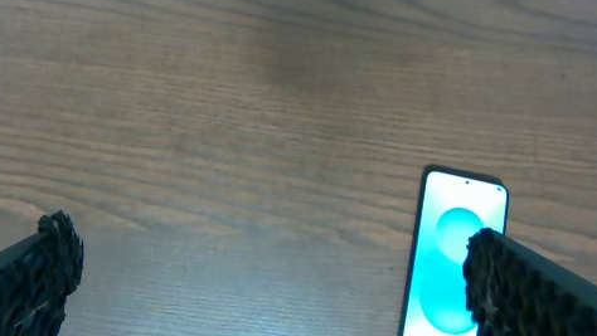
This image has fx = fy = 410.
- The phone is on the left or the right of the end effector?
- Right
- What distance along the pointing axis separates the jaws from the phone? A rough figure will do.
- 21 cm
